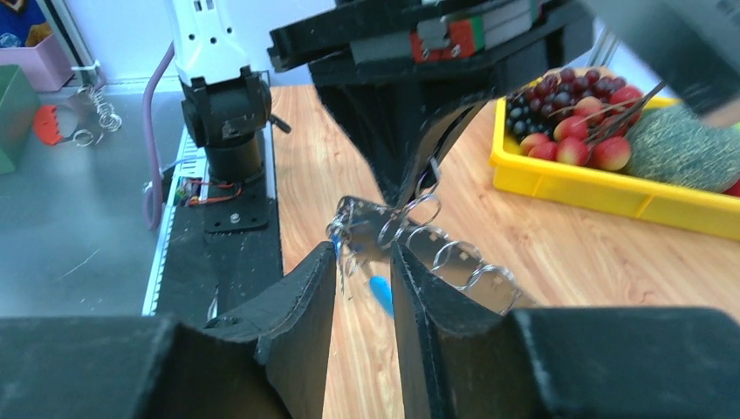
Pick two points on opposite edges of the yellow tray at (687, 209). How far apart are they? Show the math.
Actual size ≈ 29.2 cm
Opposite edges: (493, 140), (719, 236)
Size in the image = √((719 − 493)² + (236 − 140)²) = 246 px
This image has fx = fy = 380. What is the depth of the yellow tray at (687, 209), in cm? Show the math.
Depth = focal length × actual size / size in the image = 380 × 29.2 / 246 = 45.1 cm
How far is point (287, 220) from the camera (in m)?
0.443
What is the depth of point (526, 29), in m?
0.096
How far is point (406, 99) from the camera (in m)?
0.140
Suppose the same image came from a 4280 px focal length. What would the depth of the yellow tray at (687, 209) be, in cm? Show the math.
Depth = focal length × actual size / size in the image = 4280 × 29.2 / 246 = 508.0 cm
